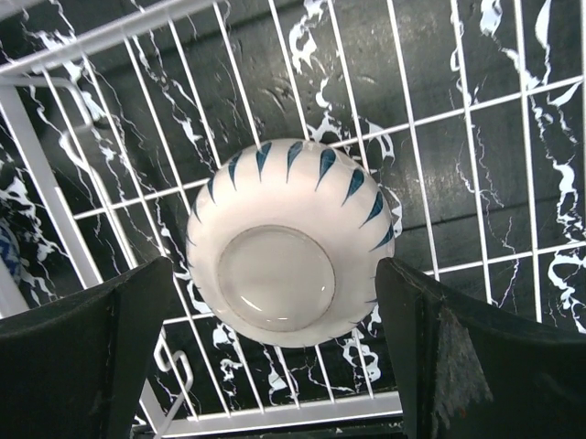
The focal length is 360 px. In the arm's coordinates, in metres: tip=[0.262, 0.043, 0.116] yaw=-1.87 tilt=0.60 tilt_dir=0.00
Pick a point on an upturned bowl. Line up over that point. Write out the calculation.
Upturned bowl: at (288, 242)
Spot straight below the gripper: (275, 260)
Offset right in the image ≈ 0.006 m
Offset up in the image ≈ 0.008 m
Image right, in the arm's axes = (cos(yaw), sin(yaw)) = (cos(-1.87), sin(-1.87)) = (-0.295, -0.956)
Image up, in the arm's axes = (-sin(yaw), cos(yaw)) = (0.956, -0.295)
Move = offset right × image right + offset up × image up = 0.006 × (-0.295, -0.956) + 0.008 × (0.956, -0.295) = (0.006, -0.008) m
Target = tip + move = (0.262, 0.043) + (0.006, -0.008) = (0.268, 0.035) m
Distance to move = √(0.006² + (-0.008)²) = 0.010 m
Lined up to begin with (within 0.02 m)? 0.010 < 0.02, so yes
